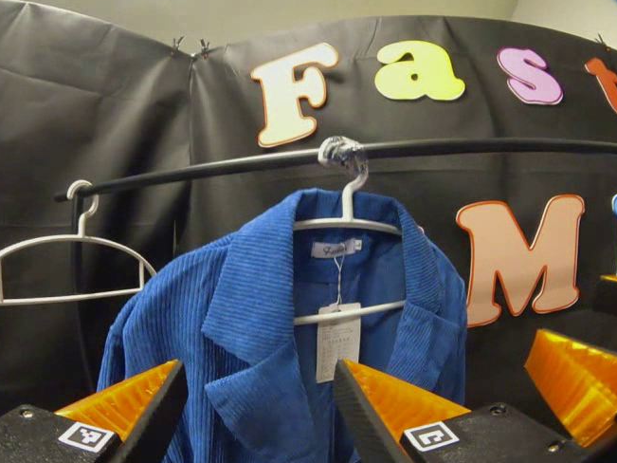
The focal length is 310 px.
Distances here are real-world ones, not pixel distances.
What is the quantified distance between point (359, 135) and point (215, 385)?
66.4 cm

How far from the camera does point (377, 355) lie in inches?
11.09

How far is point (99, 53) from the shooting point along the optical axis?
0.541 metres

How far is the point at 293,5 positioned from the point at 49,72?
90.8 centimetres

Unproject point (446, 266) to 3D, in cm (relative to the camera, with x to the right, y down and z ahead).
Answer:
(15.7, 4.4, 31.5)

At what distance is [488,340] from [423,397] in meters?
0.613

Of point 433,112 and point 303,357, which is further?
point 433,112

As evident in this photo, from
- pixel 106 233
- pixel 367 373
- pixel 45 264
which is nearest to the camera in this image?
pixel 367 373

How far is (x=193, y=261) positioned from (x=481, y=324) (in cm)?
60.9

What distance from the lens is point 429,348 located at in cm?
24.4

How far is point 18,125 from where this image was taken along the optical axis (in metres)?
0.353

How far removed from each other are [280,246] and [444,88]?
696 mm

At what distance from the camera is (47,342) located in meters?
0.373

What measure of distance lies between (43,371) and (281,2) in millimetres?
1475

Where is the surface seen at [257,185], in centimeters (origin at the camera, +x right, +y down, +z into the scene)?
(-13.2, -13.7, 77.4)

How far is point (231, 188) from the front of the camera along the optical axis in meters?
0.797

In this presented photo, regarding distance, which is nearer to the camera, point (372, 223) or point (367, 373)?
point (367, 373)

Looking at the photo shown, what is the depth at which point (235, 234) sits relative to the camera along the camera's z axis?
0.709ft

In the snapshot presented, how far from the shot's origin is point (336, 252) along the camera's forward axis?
0.271 metres

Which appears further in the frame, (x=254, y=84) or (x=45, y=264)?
(x=254, y=84)

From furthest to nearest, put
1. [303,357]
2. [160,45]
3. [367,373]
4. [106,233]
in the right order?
[160,45], [106,233], [303,357], [367,373]

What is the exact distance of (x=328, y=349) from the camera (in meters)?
0.261

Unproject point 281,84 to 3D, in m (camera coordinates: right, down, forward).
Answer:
(-0.064, -0.471, 0.765)
